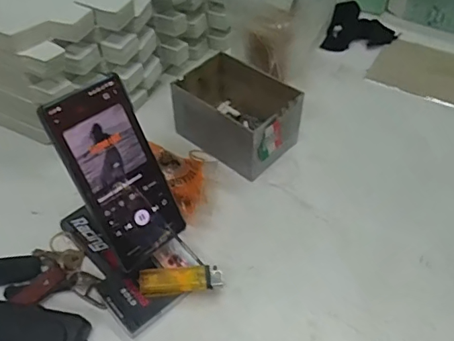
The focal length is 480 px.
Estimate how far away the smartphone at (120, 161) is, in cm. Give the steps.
Edge pixels: (67, 94), (143, 262)
Real size across the line of sight ≈ 16.2 cm
Size in pixels = √((143 - 67)² + (262 - 94)²) = 184 px
Distance from the camera = focal length · real size / size in pixels = 480 · 16.2 / 184 = 42.3 cm
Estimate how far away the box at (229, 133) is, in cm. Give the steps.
Edge pixels: (183, 75), (292, 146)
Real size across the line of sight ≈ 16.5 cm
Size in pixels = √((292 - 183)² + (146 - 75)²) = 130 px
Distance from the camera = focal length · real size / size in pixels = 480 · 16.5 / 130 = 60.9 cm
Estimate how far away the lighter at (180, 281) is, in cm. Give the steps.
Edge pixels: (138, 283), (222, 276)
Real size across the line of sight ≈ 8.2 cm
Size in pixels = √((222 - 138)² + (283 - 276)²) = 84 px
Distance from the camera = focal length · real size / size in pixels = 480 · 8.2 / 84 = 46.9 cm
